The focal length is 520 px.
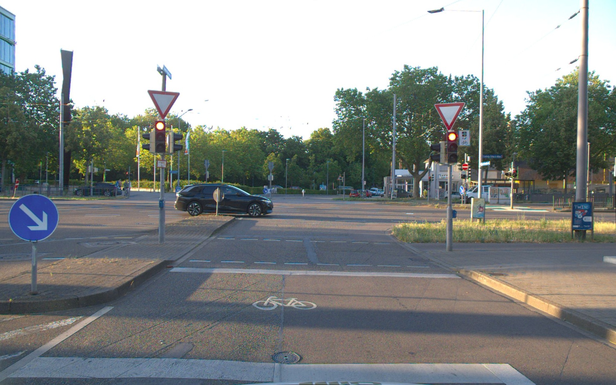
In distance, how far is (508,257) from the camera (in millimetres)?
12394

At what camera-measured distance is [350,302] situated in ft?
24.4

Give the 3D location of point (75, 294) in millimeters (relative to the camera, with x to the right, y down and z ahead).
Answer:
(-3167, 1336, 6904)

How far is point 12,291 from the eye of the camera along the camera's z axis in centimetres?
682

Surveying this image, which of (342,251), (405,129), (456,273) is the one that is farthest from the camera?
(405,129)

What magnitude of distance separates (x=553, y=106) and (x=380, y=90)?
23.7 m

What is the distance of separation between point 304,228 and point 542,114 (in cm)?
5597

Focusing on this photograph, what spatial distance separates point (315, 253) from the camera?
1302cm

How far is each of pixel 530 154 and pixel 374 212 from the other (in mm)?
47881

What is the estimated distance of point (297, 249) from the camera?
13794mm

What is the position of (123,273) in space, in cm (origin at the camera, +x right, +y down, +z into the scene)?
(-313, 133, 856)

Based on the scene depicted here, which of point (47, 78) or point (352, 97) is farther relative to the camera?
point (47, 78)

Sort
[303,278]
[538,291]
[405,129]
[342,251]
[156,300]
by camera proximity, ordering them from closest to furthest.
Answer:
[156,300] < [538,291] < [303,278] < [342,251] < [405,129]

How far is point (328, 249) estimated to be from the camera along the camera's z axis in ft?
46.0

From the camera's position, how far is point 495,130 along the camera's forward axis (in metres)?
57.7

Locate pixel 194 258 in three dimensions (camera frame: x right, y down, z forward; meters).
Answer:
(-2.66, 1.47, 11.62)

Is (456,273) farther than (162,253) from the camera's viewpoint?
No

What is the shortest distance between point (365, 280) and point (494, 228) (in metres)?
11.6

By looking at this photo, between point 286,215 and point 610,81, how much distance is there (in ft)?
195

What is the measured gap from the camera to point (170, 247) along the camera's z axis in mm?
13141

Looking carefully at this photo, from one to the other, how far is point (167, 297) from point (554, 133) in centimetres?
6110

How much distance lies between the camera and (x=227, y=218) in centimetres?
2293

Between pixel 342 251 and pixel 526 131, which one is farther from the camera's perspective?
pixel 526 131
